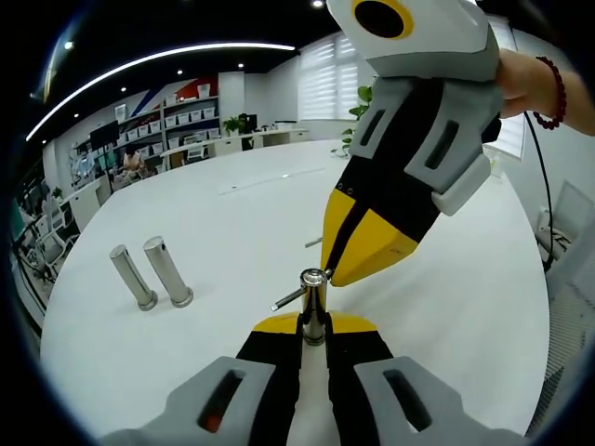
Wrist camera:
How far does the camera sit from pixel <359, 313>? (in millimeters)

Approx. 144 millimeters

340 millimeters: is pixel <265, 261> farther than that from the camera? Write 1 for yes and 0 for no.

0

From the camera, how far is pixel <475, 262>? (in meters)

Approx. 0.180 meters

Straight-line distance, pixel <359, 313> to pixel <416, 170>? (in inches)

Approx. 4.6 inches

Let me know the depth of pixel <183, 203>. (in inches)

Approx. 13.8 inches

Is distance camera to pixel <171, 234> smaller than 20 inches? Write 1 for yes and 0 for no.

1

